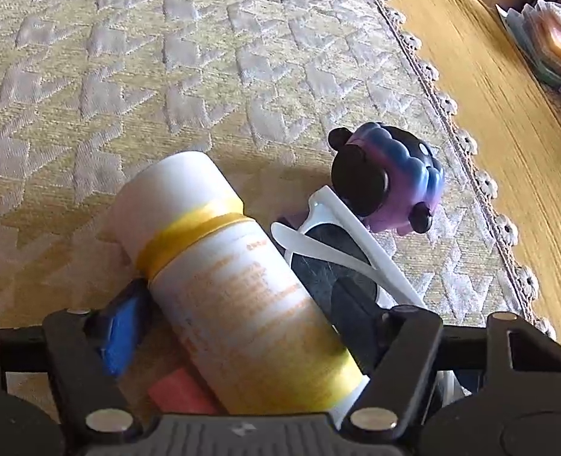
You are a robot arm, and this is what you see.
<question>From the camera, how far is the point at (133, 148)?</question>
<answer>about 19.5 centimeters</answer>
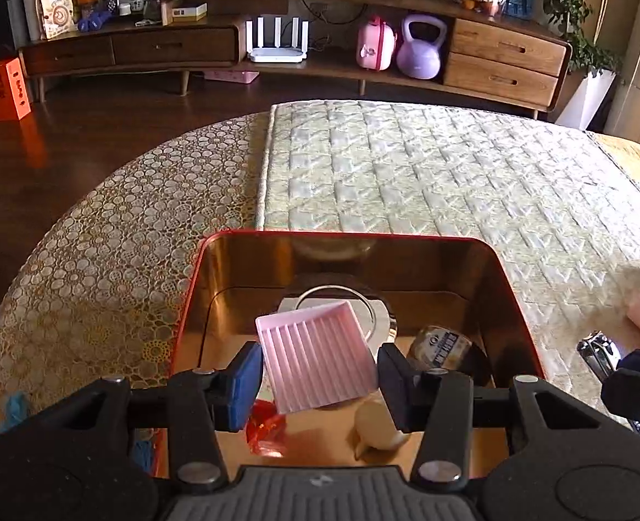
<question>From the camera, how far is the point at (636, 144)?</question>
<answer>about 56.0 centimeters</answer>
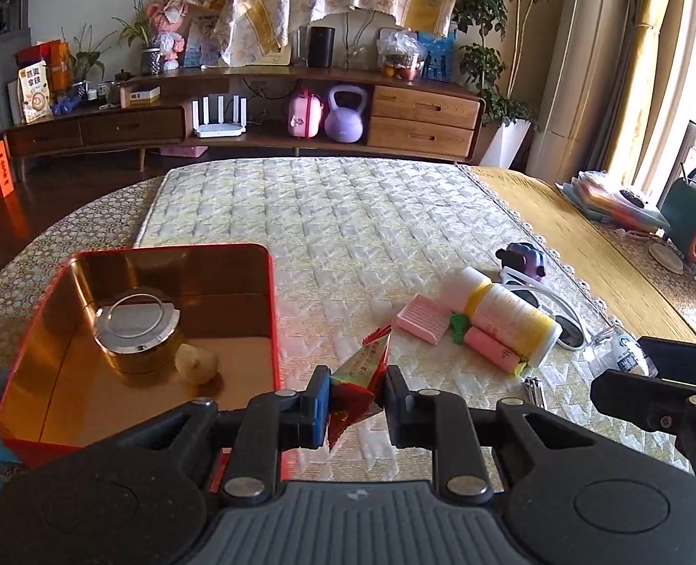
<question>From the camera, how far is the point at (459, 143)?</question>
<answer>about 164.2 centimeters</answer>
